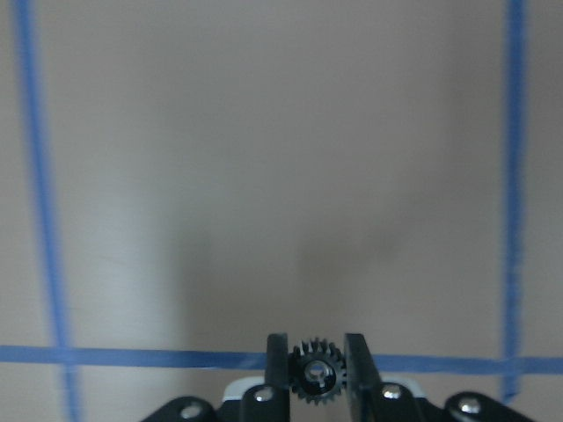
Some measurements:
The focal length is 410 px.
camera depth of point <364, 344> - 14.5 centimetres
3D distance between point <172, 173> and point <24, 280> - 10.7 centimetres
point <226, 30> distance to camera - 21.1 centimetres
